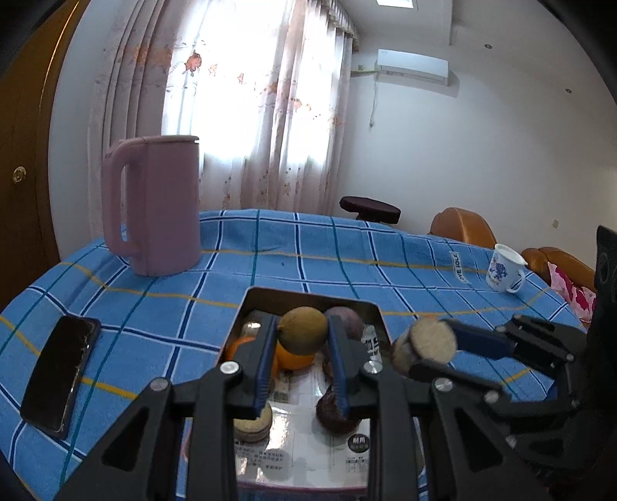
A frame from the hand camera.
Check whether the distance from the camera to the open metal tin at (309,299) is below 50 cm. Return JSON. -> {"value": true}
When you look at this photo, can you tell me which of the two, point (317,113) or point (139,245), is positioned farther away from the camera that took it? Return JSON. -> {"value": "point (317,113)"}
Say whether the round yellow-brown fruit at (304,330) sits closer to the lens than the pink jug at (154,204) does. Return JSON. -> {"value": true}
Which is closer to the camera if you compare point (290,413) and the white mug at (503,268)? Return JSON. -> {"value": "point (290,413)"}
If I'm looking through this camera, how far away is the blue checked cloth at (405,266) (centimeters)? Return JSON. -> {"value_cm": 46.1}
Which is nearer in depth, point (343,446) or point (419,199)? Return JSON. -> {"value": "point (343,446)"}
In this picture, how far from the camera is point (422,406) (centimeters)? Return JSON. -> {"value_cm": 6.1}
